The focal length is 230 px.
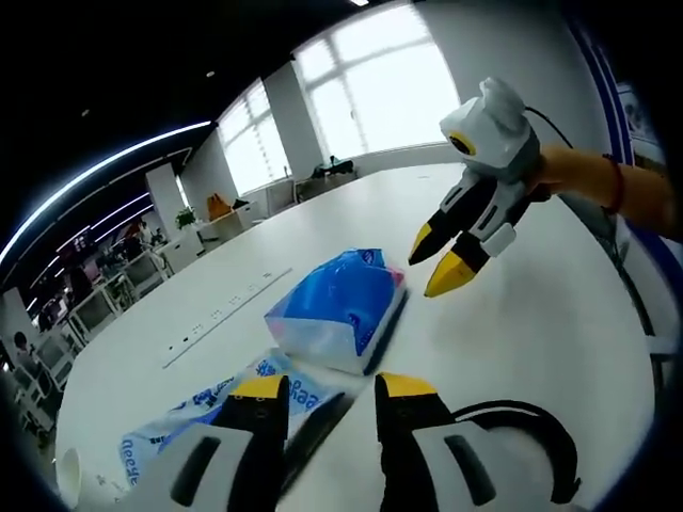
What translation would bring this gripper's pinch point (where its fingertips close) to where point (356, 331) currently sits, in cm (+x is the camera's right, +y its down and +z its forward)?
(1.7, -0.2, 5.2)

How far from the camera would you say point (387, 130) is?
2059 millimetres

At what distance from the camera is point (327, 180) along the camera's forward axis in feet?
7.553

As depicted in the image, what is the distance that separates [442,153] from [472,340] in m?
2.243

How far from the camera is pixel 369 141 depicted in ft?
7.392

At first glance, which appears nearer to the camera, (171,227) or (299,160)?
(299,160)

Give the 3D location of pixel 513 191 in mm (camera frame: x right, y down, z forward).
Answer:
(142, -65, 134)

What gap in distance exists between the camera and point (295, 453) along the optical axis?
120mm

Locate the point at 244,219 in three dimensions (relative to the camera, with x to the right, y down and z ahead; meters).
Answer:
(-1.343, -0.744, 3.005)

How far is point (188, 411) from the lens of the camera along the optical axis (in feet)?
0.488

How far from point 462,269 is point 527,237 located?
0.244m

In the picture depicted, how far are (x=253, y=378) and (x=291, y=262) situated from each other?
288mm

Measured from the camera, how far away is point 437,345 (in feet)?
0.595

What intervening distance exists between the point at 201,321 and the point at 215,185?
533.3 cm

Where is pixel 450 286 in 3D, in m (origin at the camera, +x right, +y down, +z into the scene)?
(0.095, 0.013, 0.175)

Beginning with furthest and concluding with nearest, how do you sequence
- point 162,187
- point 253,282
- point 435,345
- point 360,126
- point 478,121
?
point 162,187, point 360,126, point 253,282, point 435,345, point 478,121

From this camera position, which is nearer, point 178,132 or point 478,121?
point 478,121

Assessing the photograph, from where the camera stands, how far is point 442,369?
15.7 centimetres

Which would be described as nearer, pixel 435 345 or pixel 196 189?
pixel 435 345

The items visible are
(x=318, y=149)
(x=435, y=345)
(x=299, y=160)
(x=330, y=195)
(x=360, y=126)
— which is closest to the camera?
(x=435, y=345)

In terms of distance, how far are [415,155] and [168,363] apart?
8.018 feet

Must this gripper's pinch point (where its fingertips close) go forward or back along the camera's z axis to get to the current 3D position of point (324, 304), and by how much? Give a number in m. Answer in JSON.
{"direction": "forward", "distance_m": 0.068}

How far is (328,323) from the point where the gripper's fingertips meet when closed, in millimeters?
61

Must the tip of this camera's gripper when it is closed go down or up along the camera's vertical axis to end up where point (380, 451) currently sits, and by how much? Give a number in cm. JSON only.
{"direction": "down", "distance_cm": 7.0}

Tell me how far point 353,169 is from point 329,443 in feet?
8.858

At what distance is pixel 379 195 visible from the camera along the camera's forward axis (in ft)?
2.696

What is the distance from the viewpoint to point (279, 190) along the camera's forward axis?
245.6 centimetres
